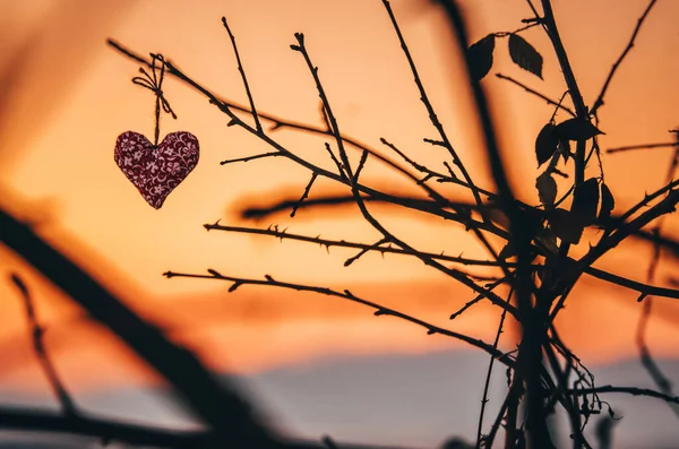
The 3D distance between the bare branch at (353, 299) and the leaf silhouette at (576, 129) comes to 27.3 cm.
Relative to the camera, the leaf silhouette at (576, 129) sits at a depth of 124.6 cm.
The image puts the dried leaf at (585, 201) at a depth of 122.2 cm.
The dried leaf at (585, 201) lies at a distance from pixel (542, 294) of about 10.3 cm.
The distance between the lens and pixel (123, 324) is 87.2 cm.
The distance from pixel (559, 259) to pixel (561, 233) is 2.5 cm.
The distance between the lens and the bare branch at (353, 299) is 123.3 cm.
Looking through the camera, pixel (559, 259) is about 120.0 cm away.
